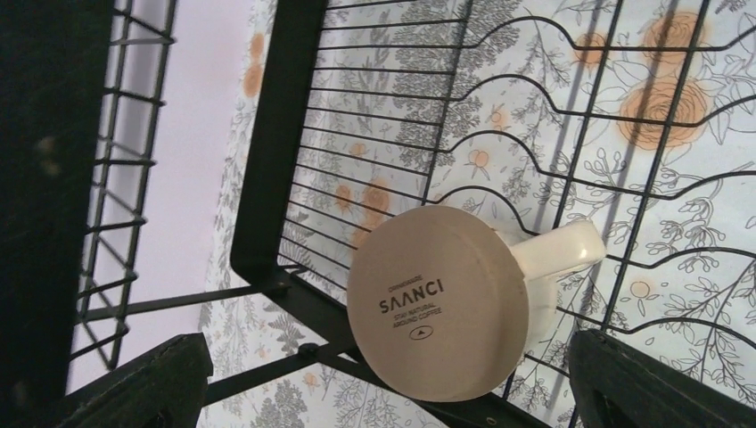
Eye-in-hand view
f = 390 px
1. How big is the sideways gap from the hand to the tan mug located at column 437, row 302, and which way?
2.3 cm right.
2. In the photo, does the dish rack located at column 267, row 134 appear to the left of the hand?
Yes.
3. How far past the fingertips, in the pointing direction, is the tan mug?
6.6 cm.
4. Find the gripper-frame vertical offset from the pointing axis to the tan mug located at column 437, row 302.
3.6 cm down.
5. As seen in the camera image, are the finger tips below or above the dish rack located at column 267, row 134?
Below.
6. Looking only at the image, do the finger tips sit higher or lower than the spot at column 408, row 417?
Higher.
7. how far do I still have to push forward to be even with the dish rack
26.1 cm.
